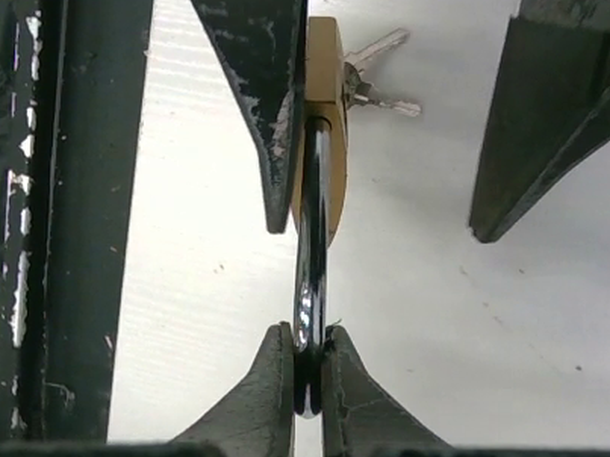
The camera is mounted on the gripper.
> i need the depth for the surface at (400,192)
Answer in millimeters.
Its depth is about 248 millimeters.
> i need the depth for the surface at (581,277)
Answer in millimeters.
Its depth is about 246 millimeters.
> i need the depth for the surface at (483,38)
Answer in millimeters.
Its depth is about 233 millimeters.
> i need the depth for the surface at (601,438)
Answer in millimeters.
Its depth is about 259 millimeters.
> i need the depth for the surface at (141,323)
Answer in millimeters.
Its depth is about 273 millimeters.
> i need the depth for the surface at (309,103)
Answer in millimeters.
Its depth is about 152 millimeters.
